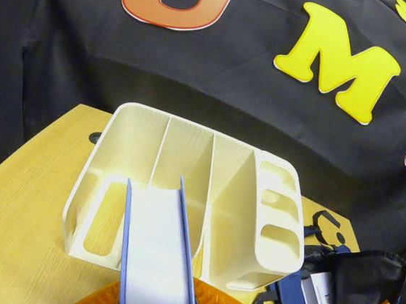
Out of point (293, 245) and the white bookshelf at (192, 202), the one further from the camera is the white bookshelf at (192, 202).
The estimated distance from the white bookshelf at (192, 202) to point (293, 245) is 24 centimeters.
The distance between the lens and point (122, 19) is 50 centimeters.
